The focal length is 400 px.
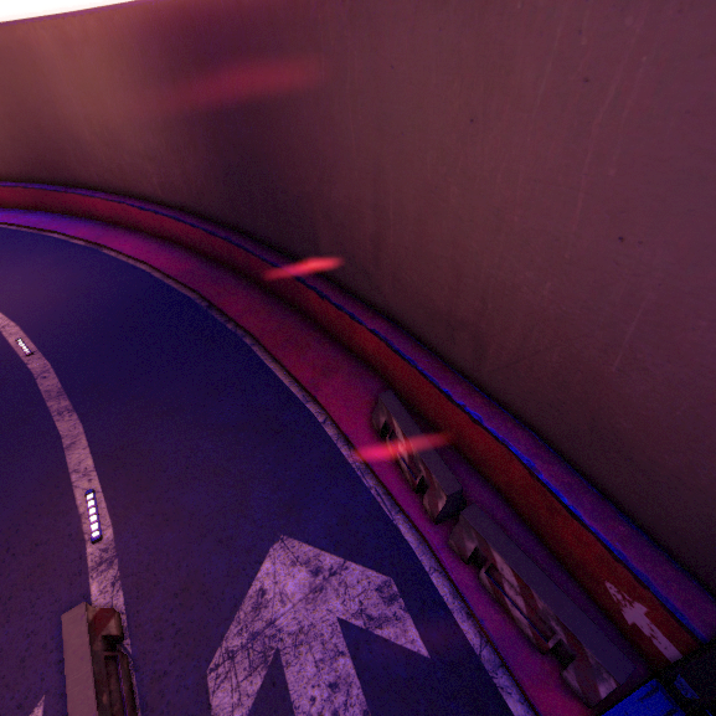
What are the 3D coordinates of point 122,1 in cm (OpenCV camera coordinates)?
(-734, -1108, 1172)

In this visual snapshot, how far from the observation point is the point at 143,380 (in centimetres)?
1037

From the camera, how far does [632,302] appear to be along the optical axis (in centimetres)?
454

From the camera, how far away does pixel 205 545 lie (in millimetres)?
7086

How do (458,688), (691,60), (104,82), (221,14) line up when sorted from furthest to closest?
(104,82), (221,14), (458,688), (691,60)

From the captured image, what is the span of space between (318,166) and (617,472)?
319 inches

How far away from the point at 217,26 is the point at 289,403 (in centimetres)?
919

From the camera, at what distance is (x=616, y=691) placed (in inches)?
211

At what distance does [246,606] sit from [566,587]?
4.95m

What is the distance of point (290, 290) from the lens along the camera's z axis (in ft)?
39.1

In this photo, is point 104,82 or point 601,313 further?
point 104,82

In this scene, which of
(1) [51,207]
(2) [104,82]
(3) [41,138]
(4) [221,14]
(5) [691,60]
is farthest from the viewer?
(1) [51,207]

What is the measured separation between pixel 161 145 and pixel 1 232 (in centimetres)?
1163

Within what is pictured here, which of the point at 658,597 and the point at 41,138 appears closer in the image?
the point at 658,597

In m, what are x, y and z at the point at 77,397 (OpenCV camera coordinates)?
(-7.23, 1.01, 10.01)

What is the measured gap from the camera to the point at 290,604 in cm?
634

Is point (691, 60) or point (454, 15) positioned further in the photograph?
point (454, 15)

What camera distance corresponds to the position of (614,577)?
5534 millimetres

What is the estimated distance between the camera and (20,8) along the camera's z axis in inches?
559

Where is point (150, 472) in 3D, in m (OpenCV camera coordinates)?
(-4.36, 2.38, 8.26)

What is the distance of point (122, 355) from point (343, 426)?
23.2 feet

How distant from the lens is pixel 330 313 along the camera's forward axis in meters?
10.5

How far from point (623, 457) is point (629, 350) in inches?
61.6
